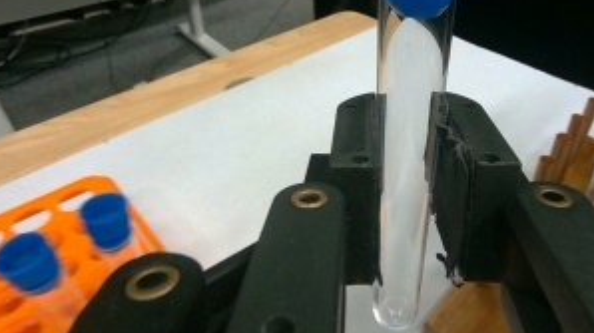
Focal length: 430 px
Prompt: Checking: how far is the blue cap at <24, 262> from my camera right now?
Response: About 0.144 m.

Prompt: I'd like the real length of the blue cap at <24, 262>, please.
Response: About 0.022 m.

